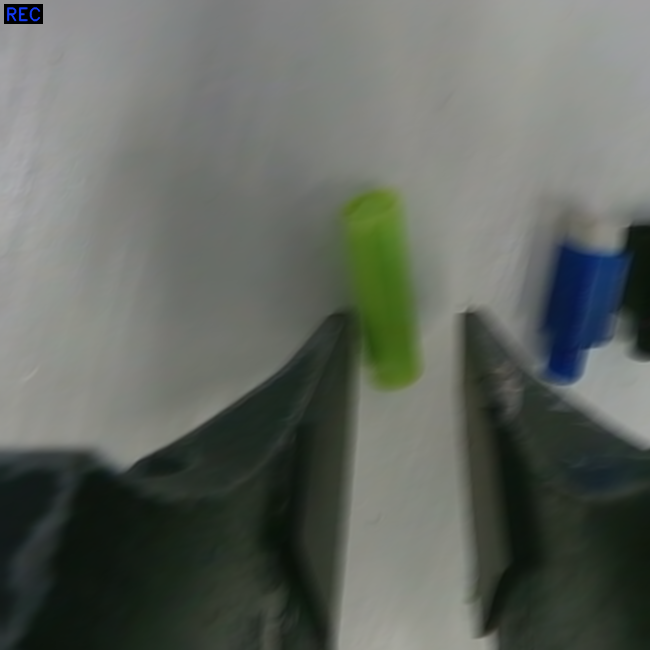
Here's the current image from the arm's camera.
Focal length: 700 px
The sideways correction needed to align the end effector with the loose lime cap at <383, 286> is 4 millimetres to the left.
